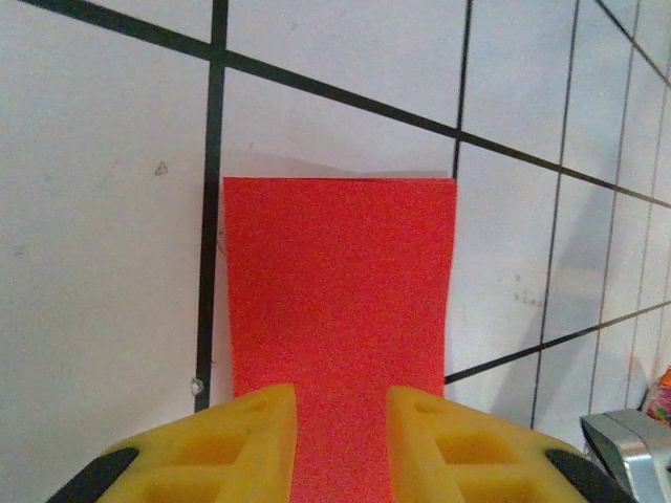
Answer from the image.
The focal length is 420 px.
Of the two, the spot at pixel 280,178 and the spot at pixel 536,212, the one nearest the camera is the spot at pixel 280,178.
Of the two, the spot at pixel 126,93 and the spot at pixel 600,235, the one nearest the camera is the spot at pixel 126,93.
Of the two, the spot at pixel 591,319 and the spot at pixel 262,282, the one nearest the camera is the spot at pixel 262,282.
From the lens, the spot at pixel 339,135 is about 122mm away.
